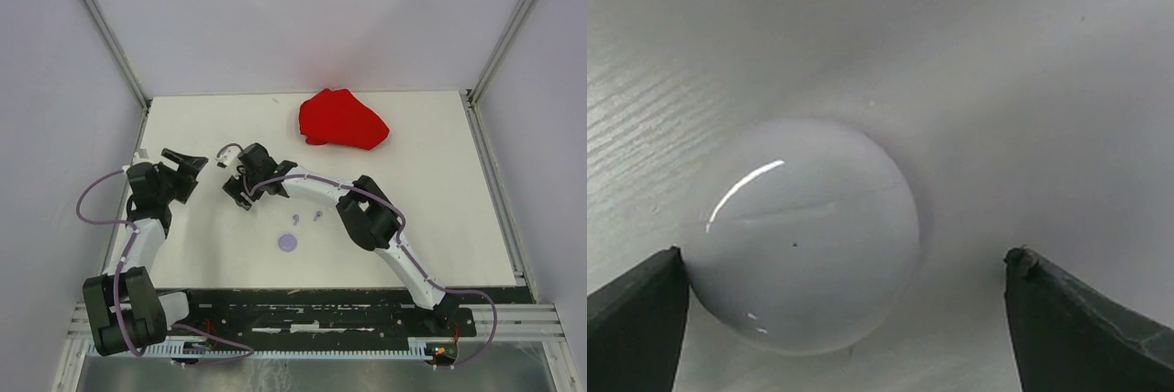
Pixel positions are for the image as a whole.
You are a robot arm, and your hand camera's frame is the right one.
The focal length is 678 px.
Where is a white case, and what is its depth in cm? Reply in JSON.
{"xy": [812, 238], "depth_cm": 14.1}
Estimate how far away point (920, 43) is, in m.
0.147
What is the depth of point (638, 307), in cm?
11.4
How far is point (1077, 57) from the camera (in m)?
0.147
